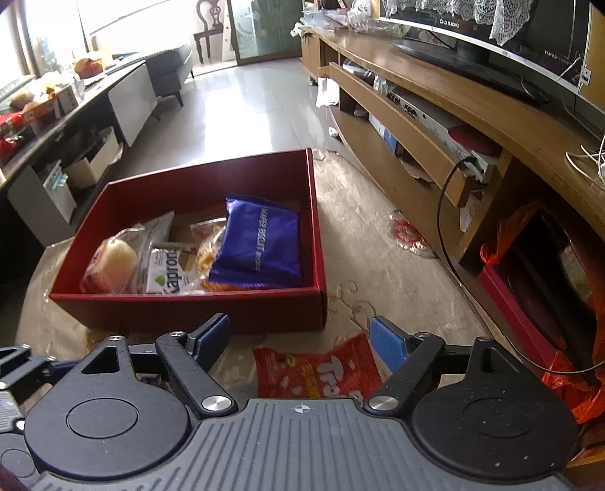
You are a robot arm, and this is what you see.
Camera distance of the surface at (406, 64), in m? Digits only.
0.435

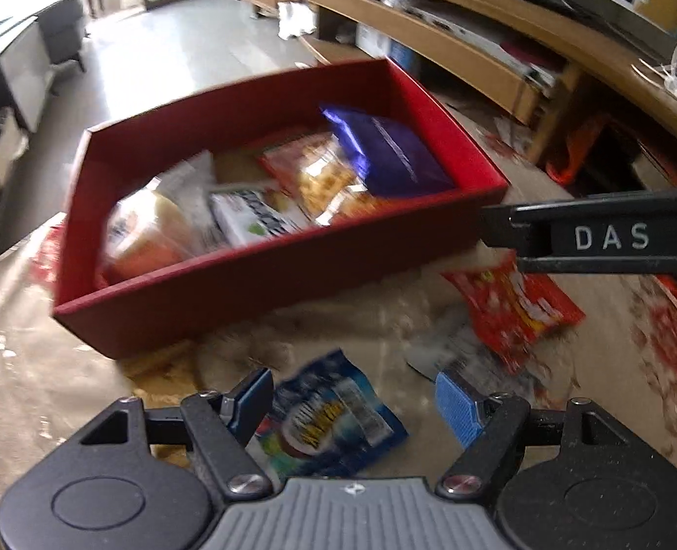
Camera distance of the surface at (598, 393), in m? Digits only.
0.199

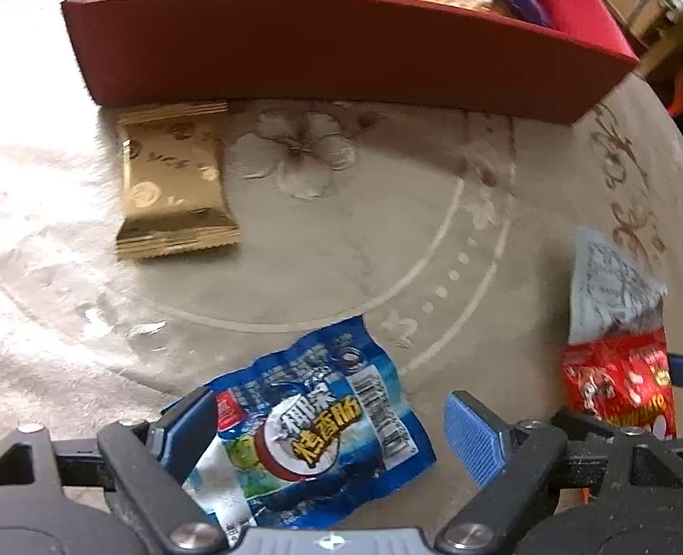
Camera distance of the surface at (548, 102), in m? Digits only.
0.229

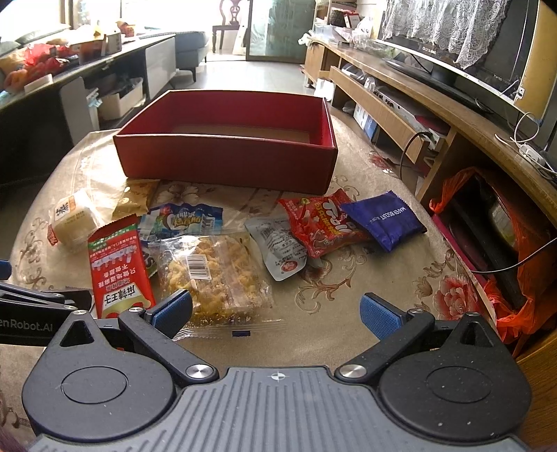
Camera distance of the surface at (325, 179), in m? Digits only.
0.294

